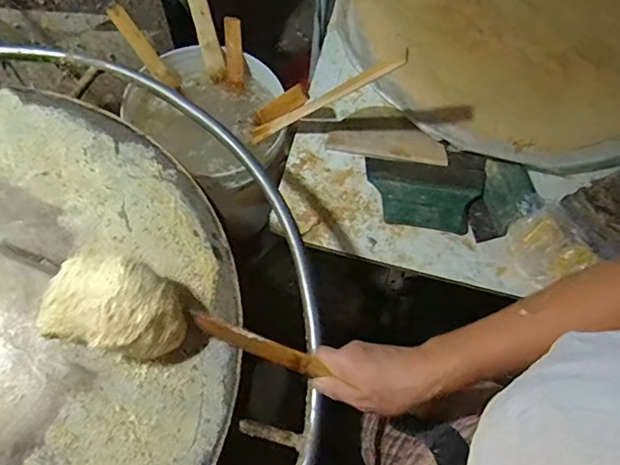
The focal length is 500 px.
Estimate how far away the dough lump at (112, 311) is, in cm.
49.4
